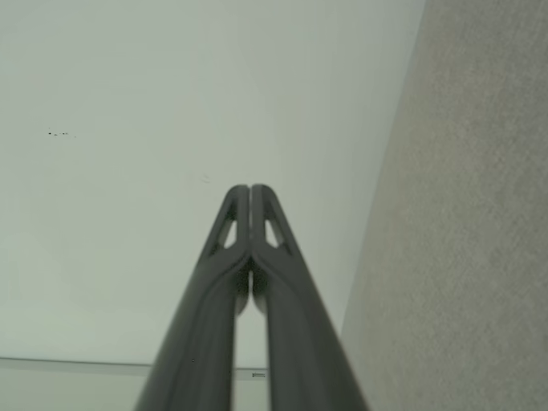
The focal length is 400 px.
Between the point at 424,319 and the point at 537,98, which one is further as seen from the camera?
the point at 424,319

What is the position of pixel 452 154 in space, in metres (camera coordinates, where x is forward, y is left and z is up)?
(0.258, -0.115, 0.033)

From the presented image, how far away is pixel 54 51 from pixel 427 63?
1.471ft

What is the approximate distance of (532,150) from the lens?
0.625 feet

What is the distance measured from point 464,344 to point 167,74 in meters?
0.44

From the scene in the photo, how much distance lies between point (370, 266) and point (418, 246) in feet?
0.45

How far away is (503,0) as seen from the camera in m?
0.20

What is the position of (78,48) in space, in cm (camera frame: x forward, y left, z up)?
(47.5, 25.3, 20.3)

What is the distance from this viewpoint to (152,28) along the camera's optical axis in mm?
468

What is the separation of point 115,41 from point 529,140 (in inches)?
18.37

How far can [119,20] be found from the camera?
461mm

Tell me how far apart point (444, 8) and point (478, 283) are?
18.4 centimetres

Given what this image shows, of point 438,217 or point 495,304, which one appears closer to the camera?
point 495,304

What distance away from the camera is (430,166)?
29.1cm

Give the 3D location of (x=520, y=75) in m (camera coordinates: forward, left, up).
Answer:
(0.195, -0.122, 0.064)

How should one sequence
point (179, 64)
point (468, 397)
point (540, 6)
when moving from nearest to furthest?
point (540, 6) < point (468, 397) < point (179, 64)

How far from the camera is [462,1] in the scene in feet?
0.79

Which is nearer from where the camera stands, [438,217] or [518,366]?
[518,366]

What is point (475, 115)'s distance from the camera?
23.3 centimetres

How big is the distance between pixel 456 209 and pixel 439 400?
0.14 m

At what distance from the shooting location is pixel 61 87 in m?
0.50

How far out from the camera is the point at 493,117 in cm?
21.6

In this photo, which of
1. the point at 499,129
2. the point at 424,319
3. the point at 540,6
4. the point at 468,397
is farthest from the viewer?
the point at 424,319
